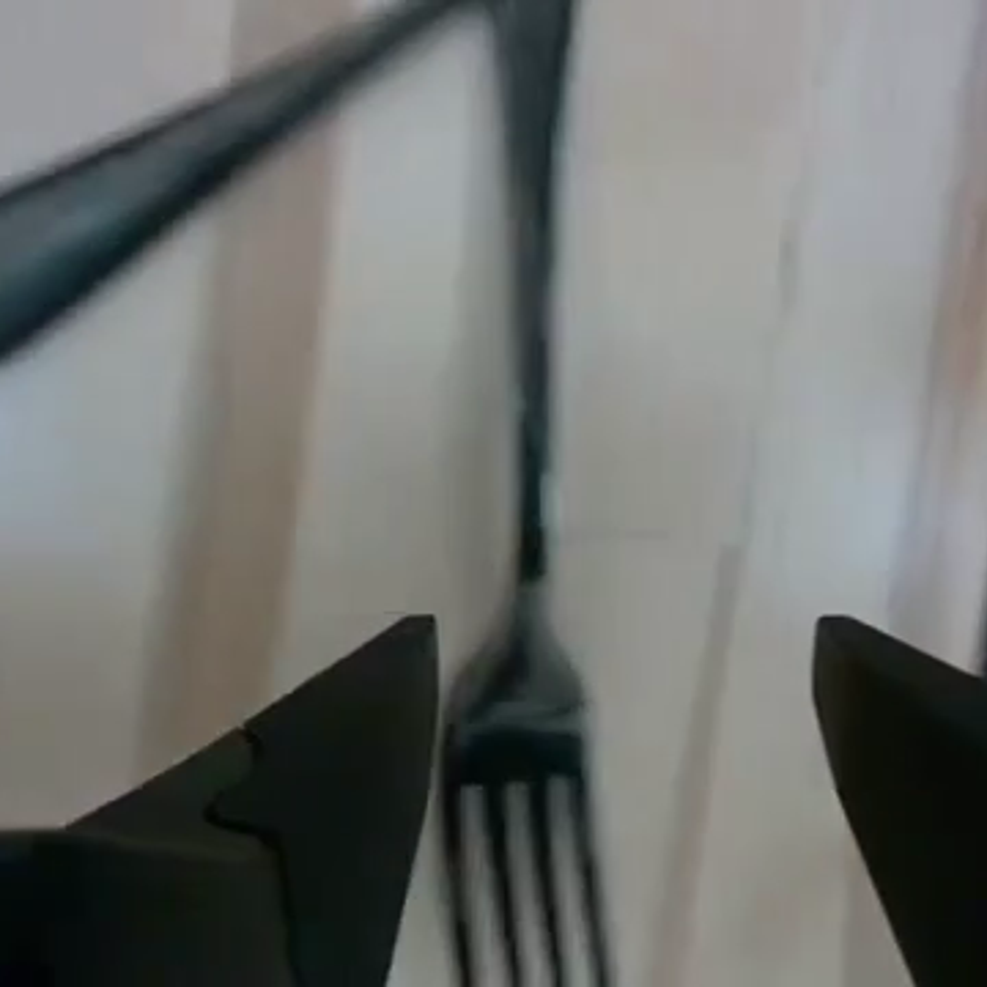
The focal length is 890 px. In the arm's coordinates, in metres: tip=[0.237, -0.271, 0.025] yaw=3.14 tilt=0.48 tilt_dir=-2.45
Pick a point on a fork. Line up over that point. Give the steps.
Fork: pixel (516, 749)
Going straight down, the gripper lands at: (546, 621)
Error right in the image ≈ -0.005 m
Error up in the image ≈ -0.019 m
Image right, in the arm's axes = (cos(yaw), sin(yaw)) = (cos(3.14), sin(3.14)) = (-1.000, 0.002)
Image up, in the arm's axes = (-sin(yaw), cos(yaw)) = (-0.002, -1.000)
Move = error right * image right + error up * image up = -0.005 * (-1.000, 0.002) + (-0.019) * (-0.002, -1.000) = (0.005, 0.019) m
New position = tip + move = (0.237, -0.271) + (0.005, 0.019) = (0.242, -0.252) m
Length of the move = sqrt(0.005^2 + 0.019^2) = 0.01965 m
Lined up already (within 0.02 m)? 0.01965 < 0.02, so yes
